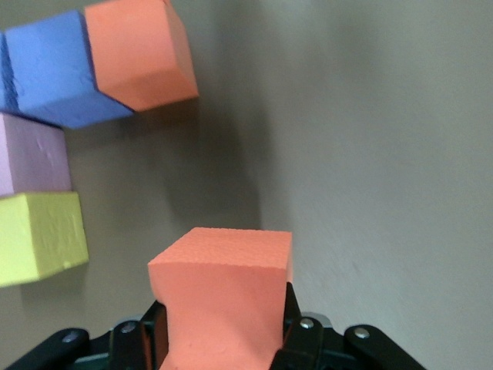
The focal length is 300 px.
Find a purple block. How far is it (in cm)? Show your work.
Pixel: (33, 152)
Edges: (35, 122), (35, 191)
Size in the image = 191 - 122 = 69 px
True size ≈ 5.7 cm
Distance from the camera = focal length · true size / size in the image = 300 · 5.7 / 69 = 24.8 cm
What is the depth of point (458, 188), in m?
0.238
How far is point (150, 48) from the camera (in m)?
0.205
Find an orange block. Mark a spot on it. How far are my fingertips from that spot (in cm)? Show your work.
Where the fingertips would meet: at (228, 294), depth ≈ 16.4 cm
Orange block: at (218, 280), depth ≈ 11.8 cm
Ahead = object depth - fingertip depth = 11.8 - 16.4 = -4.6 cm
Right of the fingertips ≈ -0.1 cm
Down from the fingertips ≈ -2.2 cm
Total distance = √(ahead² + right² + down²) = √((-4.6)² + (-0.1)² + (-2.2)²) = 5.1 cm
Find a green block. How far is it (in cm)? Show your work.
Pixel: (41, 229)
Edges: (32, 193), (45, 278)
Size in the image = √((45 - 32)² + (278 - 193)²) = 86 px
True size ≈ 6.4 cm
Distance from the camera = focal length · true size / size in the image = 300 · 6.4 / 86 = 22.3 cm
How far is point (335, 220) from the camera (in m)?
0.247
